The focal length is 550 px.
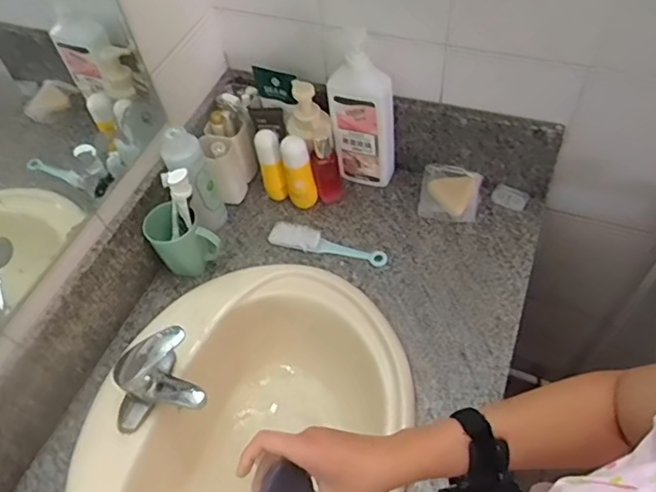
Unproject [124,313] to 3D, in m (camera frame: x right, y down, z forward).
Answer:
(-0.319, 0.106, 0.854)

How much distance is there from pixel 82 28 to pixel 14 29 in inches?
9.58

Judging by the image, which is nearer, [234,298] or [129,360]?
[129,360]

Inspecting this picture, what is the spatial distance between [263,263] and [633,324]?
32.73 inches

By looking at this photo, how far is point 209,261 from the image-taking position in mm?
926

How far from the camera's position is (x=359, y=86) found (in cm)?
82.8

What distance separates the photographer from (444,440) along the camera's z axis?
0.48m

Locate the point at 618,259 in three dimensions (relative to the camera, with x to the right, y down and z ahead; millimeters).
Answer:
(544, 26, 1022)

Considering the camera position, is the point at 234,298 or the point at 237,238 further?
the point at 237,238

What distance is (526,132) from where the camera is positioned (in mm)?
845

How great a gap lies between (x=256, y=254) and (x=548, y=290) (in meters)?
0.64

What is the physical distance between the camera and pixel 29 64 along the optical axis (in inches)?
45.24

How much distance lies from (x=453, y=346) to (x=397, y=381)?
0.10 metres

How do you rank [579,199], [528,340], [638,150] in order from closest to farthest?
[638,150] → [579,199] → [528,340]

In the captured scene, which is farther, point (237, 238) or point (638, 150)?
point (237, 238)

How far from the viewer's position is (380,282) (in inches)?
34.19

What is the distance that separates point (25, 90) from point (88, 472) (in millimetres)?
884

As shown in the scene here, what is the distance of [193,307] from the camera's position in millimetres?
871

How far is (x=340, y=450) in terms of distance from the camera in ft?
1.56

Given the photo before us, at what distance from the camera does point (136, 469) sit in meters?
0.73

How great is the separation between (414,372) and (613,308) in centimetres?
60.8

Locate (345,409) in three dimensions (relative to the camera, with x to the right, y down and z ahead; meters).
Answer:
(0.026, 0.234, 0.779)

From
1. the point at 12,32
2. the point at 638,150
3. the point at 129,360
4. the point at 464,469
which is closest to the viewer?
the point at 464,469
